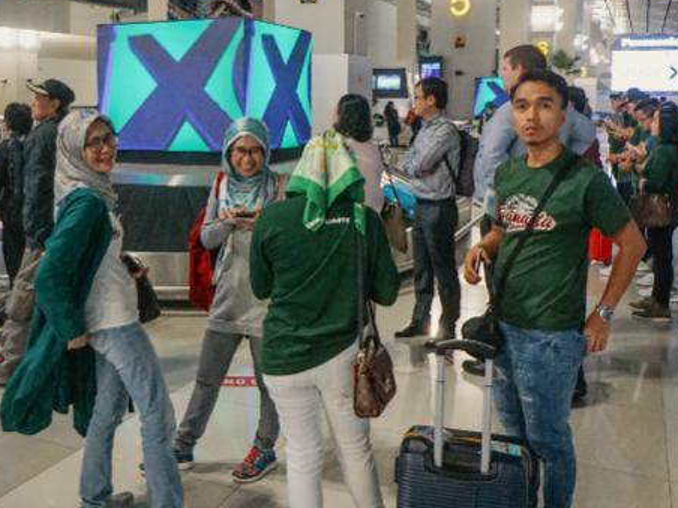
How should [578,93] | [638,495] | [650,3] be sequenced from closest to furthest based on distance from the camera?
[638,495] → [578,93] → [650,3]

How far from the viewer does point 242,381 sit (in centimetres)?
487

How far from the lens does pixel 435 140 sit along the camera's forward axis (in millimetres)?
4990

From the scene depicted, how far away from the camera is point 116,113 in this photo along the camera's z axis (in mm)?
7937

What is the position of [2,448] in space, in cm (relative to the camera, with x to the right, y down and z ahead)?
(-160, 93, 382)

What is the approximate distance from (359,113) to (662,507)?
2300mm

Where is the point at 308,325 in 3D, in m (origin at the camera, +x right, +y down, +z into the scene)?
(-0.10, 0.22, 2.58)

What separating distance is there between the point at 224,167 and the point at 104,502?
137cm

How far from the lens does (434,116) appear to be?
5.13m

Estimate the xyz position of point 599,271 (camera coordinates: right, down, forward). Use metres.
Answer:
(2.54, 0.16, 8.31)

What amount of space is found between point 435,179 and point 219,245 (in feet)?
7.23

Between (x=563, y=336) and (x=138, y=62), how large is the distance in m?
6.11

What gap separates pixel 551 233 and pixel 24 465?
253cm

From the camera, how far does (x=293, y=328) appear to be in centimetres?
258

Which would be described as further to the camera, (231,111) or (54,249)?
(231,111)

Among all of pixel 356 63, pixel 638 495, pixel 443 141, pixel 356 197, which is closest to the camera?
pixel 356 197

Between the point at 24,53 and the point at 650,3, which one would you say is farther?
the point at 650,3

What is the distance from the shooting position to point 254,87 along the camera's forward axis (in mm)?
8042

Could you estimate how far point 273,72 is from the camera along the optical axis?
8.34m

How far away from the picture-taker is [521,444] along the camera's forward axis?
8.52ft

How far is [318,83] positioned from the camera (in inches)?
515

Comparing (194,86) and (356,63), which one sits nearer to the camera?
(194,86)

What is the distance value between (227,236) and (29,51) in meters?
20.8
